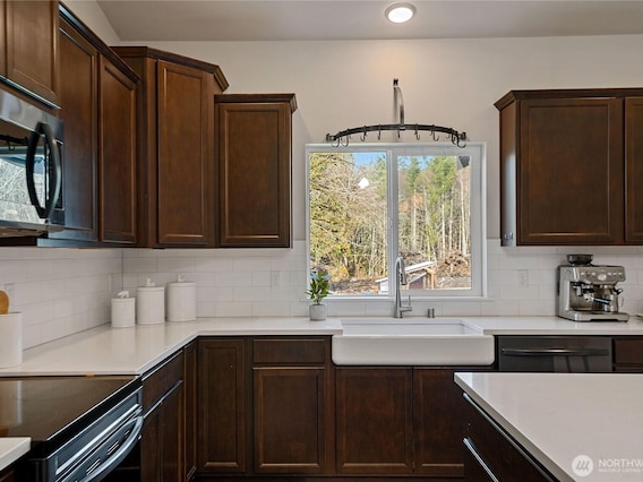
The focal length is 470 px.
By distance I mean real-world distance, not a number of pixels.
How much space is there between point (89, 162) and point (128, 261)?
4.24 ft

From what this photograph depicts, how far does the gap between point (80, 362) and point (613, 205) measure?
308cm

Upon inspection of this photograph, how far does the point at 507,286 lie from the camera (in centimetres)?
329

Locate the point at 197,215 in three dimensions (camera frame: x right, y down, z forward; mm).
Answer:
(-748, -154, 2812)

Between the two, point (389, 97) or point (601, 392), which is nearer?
point (601, 392)

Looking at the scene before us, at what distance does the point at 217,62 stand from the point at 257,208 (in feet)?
3.82

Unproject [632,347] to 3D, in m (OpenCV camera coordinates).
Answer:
(1.75, 0.60, 2.67)

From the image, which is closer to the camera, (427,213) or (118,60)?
(118,60)

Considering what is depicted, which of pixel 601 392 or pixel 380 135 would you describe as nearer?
pixel 601 392

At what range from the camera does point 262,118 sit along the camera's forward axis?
2.95 meters

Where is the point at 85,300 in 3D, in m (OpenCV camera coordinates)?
(-1.36, 0.34, 2.66)

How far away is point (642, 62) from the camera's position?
3.32 m

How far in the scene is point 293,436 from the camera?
2675 millimetres

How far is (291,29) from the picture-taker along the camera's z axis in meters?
3.18

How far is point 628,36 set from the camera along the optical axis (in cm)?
331

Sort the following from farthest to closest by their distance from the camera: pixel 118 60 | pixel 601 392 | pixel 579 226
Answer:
pixel 579 226
pixel 118 60
pixel 601 392

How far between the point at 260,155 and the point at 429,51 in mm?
1442

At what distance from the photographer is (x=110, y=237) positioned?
2.28m

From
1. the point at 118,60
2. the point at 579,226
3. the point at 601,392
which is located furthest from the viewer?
the point at 579,226

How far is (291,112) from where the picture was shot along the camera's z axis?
3046 millimetres

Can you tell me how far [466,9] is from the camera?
302 cm

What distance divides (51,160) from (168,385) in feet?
3.85

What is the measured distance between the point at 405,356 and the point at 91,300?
186 cm
